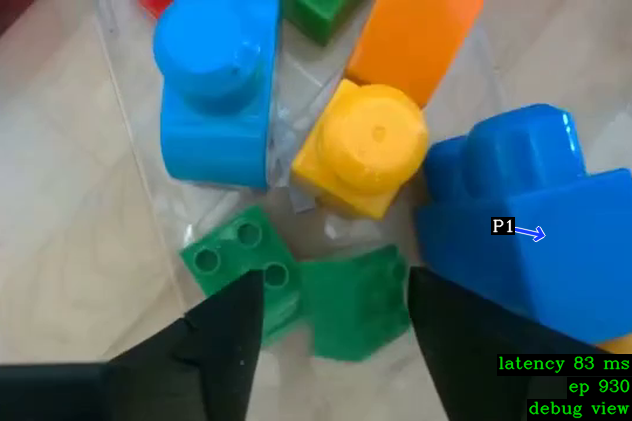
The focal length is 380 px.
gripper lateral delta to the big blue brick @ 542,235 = 0.04 meters right.
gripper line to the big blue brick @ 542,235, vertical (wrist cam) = 0.02 meters up.
